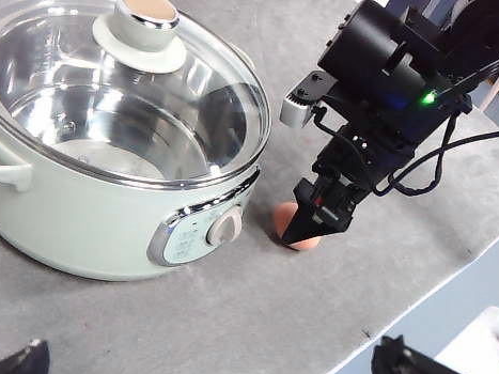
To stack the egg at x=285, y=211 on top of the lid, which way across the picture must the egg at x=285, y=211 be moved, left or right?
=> left
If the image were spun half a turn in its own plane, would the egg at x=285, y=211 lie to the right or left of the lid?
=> left
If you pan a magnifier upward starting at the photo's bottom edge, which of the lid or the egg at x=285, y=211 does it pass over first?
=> the egg
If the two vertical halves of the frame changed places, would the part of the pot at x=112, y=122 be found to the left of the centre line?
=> no
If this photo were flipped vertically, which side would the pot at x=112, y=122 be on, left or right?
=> left
